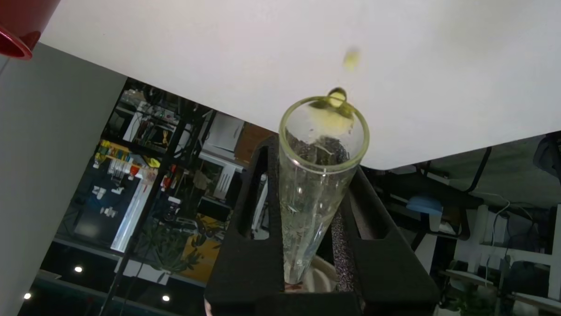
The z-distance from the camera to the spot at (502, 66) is 7 in.
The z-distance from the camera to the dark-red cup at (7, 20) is 6 in.
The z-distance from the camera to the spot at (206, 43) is 11 in.
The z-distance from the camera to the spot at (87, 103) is 28 in.
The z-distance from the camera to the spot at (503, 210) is 105 in.
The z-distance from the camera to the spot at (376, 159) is 17 in.
